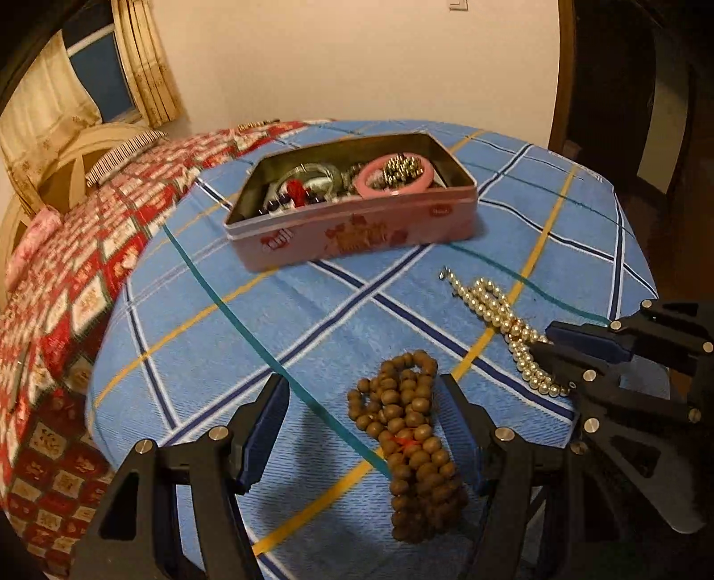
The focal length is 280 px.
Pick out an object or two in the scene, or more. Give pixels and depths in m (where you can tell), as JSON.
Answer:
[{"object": "blue plaid towel", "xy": [313, 321], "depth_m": 0.178}, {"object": "open pink tin", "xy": [353, 223], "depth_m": 0.192}, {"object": "pink bangle", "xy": [395, 177]}]

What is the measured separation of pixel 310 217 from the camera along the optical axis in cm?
18.6

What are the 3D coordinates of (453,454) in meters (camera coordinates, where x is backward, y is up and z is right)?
(-0.083, -0.052, 0.033)

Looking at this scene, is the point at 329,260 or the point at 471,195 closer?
the point at 471,195

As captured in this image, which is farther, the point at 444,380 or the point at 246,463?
the point at 444,380

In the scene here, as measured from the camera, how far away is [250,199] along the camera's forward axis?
0.242m

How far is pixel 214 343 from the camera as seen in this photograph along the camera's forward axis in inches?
6.77

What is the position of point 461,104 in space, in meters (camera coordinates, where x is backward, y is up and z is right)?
(-0.955, 0.948, 0.476)

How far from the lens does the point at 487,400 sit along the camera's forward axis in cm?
12.9

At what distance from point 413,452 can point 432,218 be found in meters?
0.160

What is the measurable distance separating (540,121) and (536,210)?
1.105 meters

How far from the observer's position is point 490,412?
0.124 m

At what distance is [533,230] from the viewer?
0.675 ft

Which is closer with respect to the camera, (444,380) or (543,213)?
(444,380)

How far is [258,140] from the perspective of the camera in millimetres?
458

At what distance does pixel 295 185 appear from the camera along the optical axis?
0.235 m

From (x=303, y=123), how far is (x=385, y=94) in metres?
0.924

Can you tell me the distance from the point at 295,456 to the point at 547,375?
0.144m
